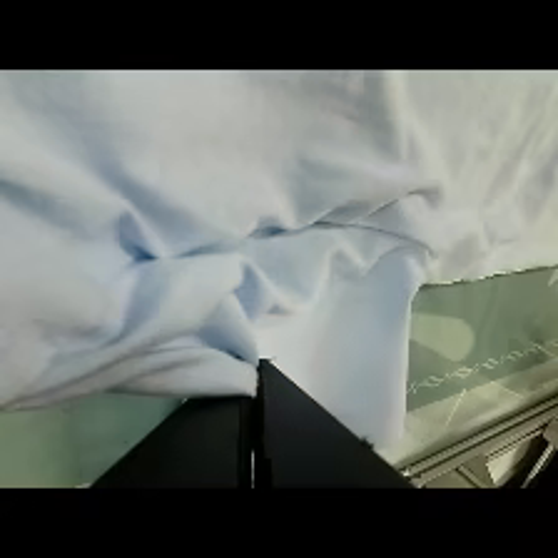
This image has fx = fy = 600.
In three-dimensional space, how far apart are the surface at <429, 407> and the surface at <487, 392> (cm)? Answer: Best guess: 7.5 centimetres.
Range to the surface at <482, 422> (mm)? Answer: The surface at <482, 422> sits about 440 millimetres away.
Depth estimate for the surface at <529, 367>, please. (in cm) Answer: The depth is 44.5 centimetres.
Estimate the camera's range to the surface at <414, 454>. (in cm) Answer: That's 38.6 centimetres.
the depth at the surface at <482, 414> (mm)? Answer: 431 millimetres, roughly.
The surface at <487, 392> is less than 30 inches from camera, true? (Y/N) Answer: Y
